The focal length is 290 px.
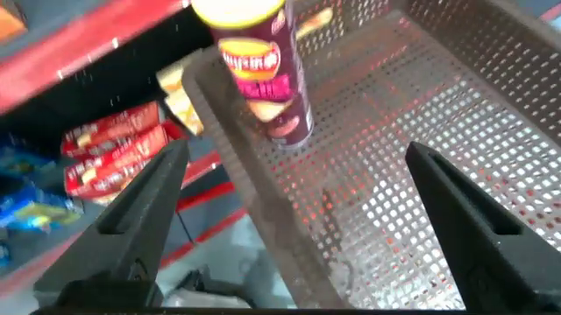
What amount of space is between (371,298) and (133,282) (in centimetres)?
29.6

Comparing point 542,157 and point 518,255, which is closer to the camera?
point 518,255

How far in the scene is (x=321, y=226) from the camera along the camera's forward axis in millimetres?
334

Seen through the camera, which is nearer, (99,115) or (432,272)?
(432,272)

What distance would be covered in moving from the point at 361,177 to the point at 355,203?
3.3 cm

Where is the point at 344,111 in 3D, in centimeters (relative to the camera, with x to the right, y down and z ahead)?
(8.5, -6.2, 38.0)

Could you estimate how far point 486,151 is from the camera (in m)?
0.336

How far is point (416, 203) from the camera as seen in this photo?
0.325 metres

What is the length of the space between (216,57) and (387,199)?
269mm

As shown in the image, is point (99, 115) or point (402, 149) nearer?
point (402, 149)

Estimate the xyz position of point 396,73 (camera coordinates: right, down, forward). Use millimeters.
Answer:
(158, -114, 387)

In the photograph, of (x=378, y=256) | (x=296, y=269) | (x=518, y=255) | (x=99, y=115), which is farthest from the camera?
(x=99, y=115)

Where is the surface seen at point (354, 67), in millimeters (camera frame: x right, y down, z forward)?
(105, -126, 400)

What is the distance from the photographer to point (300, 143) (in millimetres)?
364

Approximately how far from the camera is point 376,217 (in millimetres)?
328

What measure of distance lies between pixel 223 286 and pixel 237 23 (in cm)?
108.5

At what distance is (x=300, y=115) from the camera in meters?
0.311

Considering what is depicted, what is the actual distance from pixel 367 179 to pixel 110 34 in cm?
34.2

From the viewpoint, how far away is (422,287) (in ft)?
0.968

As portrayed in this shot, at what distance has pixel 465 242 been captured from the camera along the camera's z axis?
83 mm

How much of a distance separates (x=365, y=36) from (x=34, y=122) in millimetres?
787

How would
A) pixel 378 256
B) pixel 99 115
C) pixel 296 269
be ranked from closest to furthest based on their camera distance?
pixel 296 269 → pixel 378 256 → pixel 99 115

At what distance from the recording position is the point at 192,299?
89.7cm
